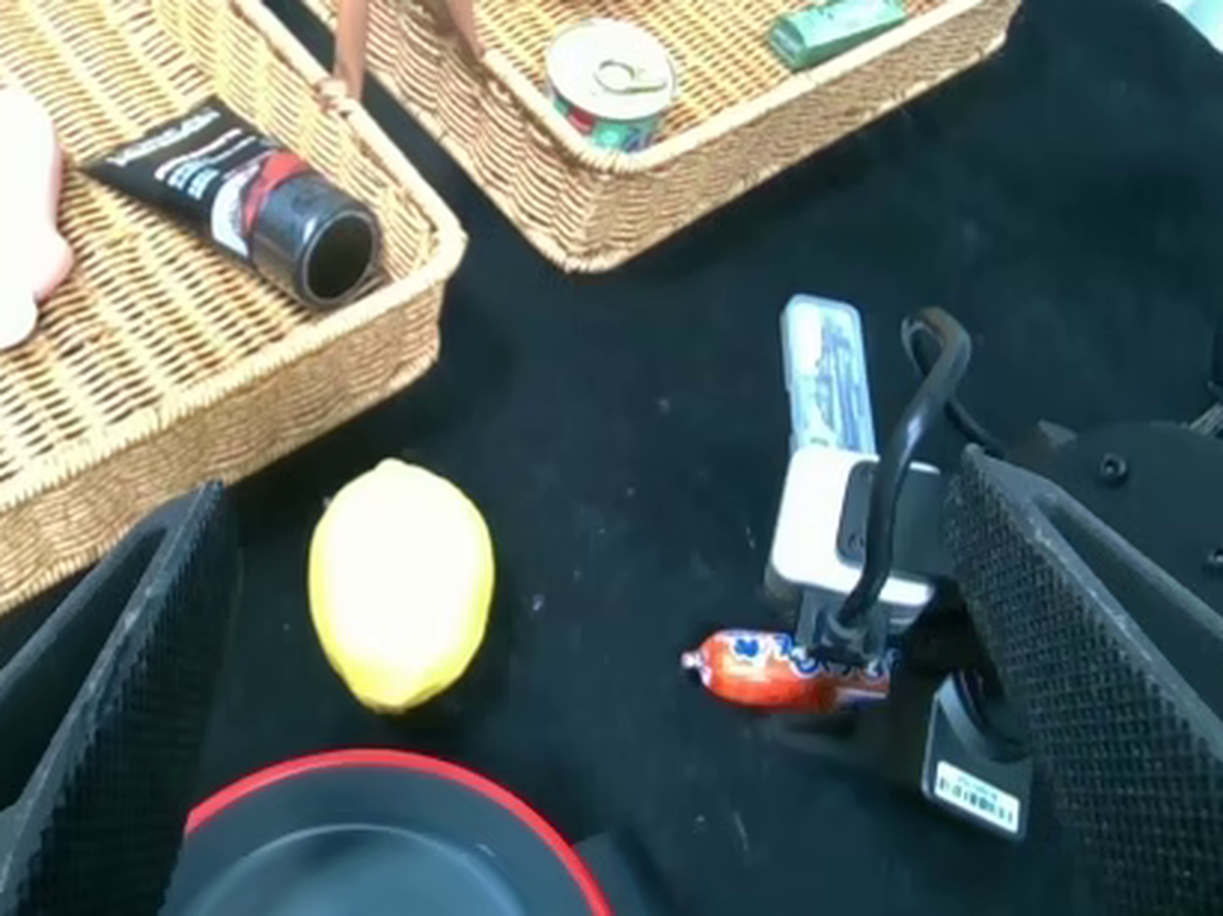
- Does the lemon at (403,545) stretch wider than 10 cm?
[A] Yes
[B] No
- [B]
